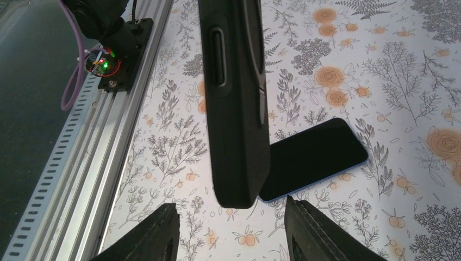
the phone near (x=324, y=149) forward separation from fingertips along the gripper's axis - 197 millimeters
the phone near (x=324, y=149) horizontal offset from tool tip - 114 millimeters right
